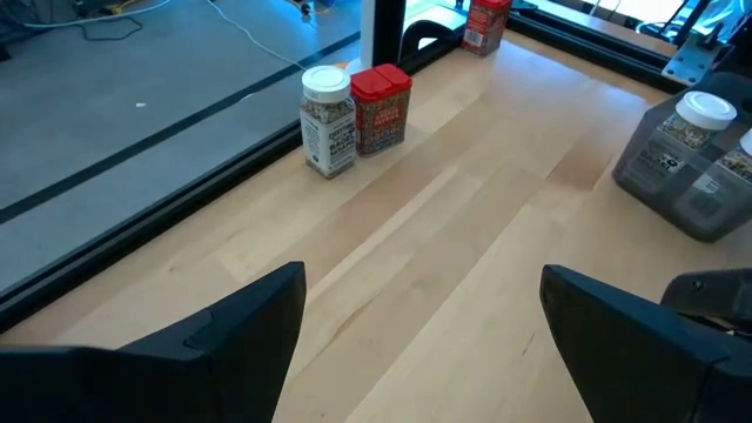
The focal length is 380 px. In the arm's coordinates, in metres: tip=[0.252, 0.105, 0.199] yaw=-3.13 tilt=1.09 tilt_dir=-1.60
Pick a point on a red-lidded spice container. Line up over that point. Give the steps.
Red-lidded spice container: pixel (382, 84)
Going straight down, the gripper lands: below the image
Error right in the image ≈ 0.001 m
Error up in the image ≈ 0.306 m
Image right, in the arm's axes = (cos(yaw), sin(yaw)) = (cos(-3.13), sin(-3.13)) = (-1.000, -0.012)
Image up, in the arm's axes = (-sin(yaw), cos(yaw)) = (0.012, -1.000)
Move = error right × image right + error up × image up = 0.001 × (-1.000, -0.012) + 0.306 × (0.012, -1.000) = (0.003, -0.306) m
Target = tip + move = (0.252, 0.105) + (0.003, -0.306) = (0.255, -0.201) m
Distance to move = √(0.003² + (-0.306)²) = 0.306 m
Lined up before the move (within 0.02 m)? 0.306 ≥ 0.02, so no
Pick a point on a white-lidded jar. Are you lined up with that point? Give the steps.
White-lidded jar: pixel (327, 106)
Going straight down, the gripper lands: below the image
Error right in the image ≈ -0.051 m
Error up in the image ≈ 0.252 m
Image right, in the arm's axes = (cos(yaw), sin(yaw)) = (cos(-3.13), sin(-3.13)) = (-1.000, -0.012)
Image up, in the arm's axes = (-sin(yaw), cos(yaw)) = (0.012, -1.000)
Move = error right × image right + error up × image up = -0.051 × (-1.000, -0.012) + 0.252 × (0.012, -1.000) = (0.054, -0.251) m
Target = tip + move = (0.252, 0.105) + (0.054, -0.251) = (0.306, -0.146) m
Distance to move = √(0.054² + (-0.251)²) = 0.257 m
Lined up (within 0.02 m)? 0.257 ≥ 0.02, so no
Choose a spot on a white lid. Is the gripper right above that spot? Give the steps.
White lid: pixel (706, 111)
Going straight down, the gripper lands: below the image
Error right in the image ≈ 0.297 m
Error up in the image ≈ 0.242 m
Image right, in the arm's axes = (cos(yaw), sin(yaw)) = (cos(-3.13), sin(-3.13)) = (-1.000, -0.012)
Image up, in the arm's axes = (-sin(yaw), cos(yaw)) = (0.012, -1.000)
Move = error right × image right + error up × image up = 0.297 × (-1.000, -0.012) + 0.242 × (0.012, -1.000) = (-0.294, -0.246) m
Target = tip + move = (0.252, 0.105) + (-0.294, -0.246) = (-0.042, -0.141) m
Distance to move = √((-0.294)² + (-0.246)²) = 0.383 m
Lined up (within 0.02 m)? 0.383 ≥ 0.02, so no
